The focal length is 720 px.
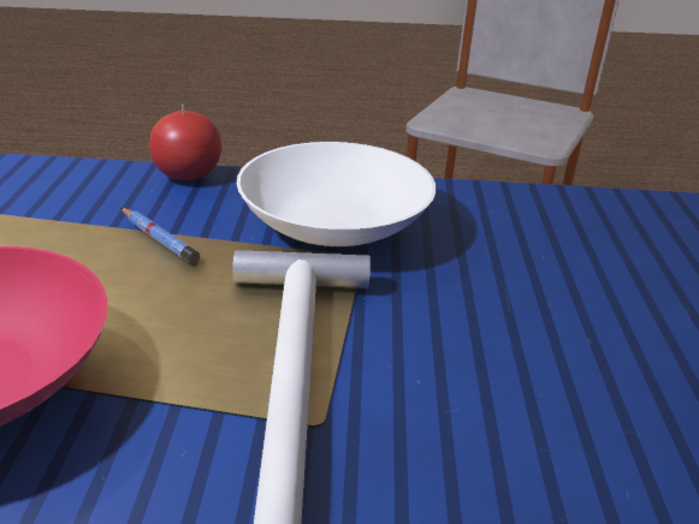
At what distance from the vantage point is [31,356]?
0.488 meters

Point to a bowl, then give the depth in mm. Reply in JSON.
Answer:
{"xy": [336, 191], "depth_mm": 723}

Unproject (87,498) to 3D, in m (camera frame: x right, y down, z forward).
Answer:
(-0.149, 0.134, 0.399)

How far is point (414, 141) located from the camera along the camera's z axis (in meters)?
2.007

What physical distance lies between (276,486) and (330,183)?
0.401 metres

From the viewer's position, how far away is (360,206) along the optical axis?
70.4 centimetres

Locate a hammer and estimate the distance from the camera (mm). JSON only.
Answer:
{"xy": [290, 385], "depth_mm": 448}

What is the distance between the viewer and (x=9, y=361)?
0.483m

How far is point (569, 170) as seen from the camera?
224.1 cm

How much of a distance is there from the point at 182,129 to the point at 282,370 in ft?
1.114

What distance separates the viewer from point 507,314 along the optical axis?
57.4 centimetres

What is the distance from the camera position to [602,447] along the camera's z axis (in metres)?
0.458

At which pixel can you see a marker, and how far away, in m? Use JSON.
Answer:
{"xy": [163, 236], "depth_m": 0.623}

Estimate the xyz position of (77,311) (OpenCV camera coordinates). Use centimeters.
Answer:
(-19.5, 3.6, 50.1)

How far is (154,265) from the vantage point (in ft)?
1.978
